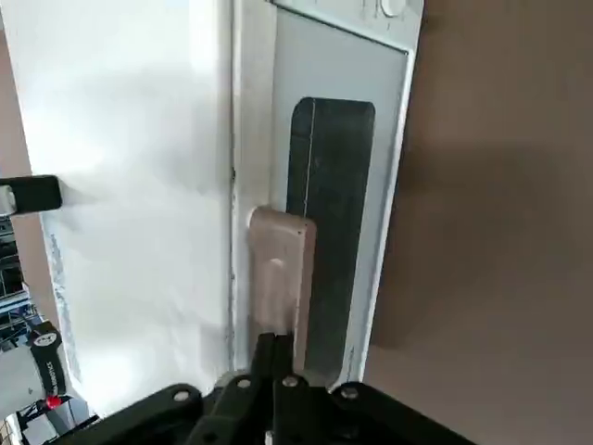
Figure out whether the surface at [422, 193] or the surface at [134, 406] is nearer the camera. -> The surface at [134, 406].
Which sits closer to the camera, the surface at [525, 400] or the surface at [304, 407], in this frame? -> The surface at [304, 407].
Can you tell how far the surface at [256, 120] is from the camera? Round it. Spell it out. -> Fourteen centimetres.
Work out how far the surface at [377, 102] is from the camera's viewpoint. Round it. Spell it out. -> Twenty-two centimetres.
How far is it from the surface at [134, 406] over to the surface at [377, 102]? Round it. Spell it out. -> Twenty centimetres.
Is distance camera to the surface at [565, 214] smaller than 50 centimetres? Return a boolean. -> True
